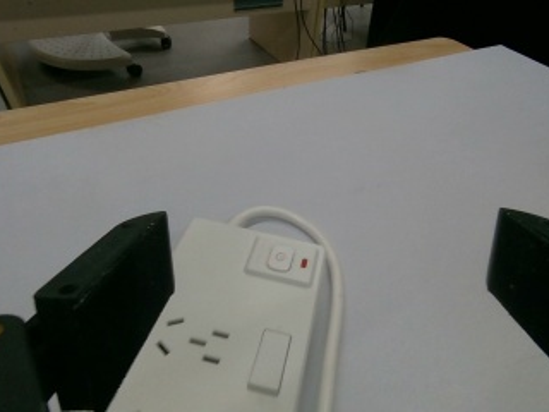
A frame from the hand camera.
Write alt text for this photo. A white power strip with a looped cord lies on a pale tabletop between two black gripper fingers.
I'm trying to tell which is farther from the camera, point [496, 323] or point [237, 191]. point [237, 191]
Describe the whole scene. A white power strip with a switch and sockets lies on a pale surface with a wooden edge, its cord curving beside it. Black gripper fingers show at the left and right. Behind the table are a grey floor and parts of other furniture.
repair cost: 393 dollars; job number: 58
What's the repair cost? 393 dollars
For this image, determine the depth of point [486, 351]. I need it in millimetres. 203
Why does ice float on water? Ice floats because it is less dense than liquid water.
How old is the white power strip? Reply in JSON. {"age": null, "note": "can't tell from the photo"}
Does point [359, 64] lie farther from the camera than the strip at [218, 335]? Yep
